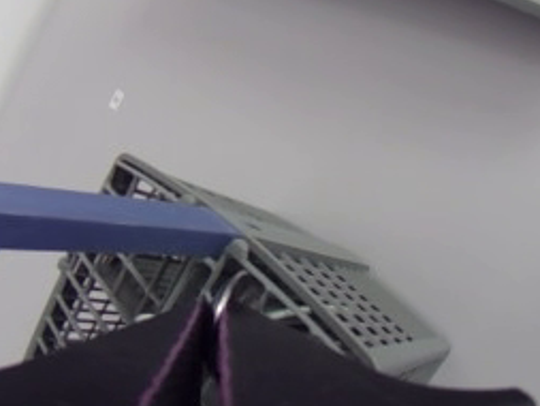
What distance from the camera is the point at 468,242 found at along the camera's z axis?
232 millimetres

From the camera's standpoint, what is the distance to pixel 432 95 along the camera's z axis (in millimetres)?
257

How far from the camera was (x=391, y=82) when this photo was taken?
0.273m

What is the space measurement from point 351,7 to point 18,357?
46.3 cm

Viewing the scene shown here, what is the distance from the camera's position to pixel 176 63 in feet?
1.276

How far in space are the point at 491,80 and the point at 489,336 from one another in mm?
133

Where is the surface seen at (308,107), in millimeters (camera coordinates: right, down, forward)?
(25, -60, 304)

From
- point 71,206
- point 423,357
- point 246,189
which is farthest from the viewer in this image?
point 246,189

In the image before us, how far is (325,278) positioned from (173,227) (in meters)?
0.068

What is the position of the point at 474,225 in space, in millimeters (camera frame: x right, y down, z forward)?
(105, 12, 231)

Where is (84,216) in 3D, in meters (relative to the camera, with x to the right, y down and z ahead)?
(-0.047, 0.004, 0.117)

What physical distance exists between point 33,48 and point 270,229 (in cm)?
55.0

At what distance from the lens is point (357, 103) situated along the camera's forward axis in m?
0.284

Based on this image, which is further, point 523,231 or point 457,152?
point 457,152

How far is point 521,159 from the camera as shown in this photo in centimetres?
22.3

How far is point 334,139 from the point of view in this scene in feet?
0.947

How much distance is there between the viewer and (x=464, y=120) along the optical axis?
0.244m

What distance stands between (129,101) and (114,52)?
0.246ft

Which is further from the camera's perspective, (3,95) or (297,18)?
(3,95)

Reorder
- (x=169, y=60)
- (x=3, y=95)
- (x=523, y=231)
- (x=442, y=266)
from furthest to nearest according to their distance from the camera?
(x=3, y=95) → (x=169, y=60) → (x=442, y=266) → (x=523, y=231)

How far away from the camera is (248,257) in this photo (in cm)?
15.0

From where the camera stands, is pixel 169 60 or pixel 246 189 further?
pixel 169 60

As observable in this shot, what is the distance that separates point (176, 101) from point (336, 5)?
0.150 m
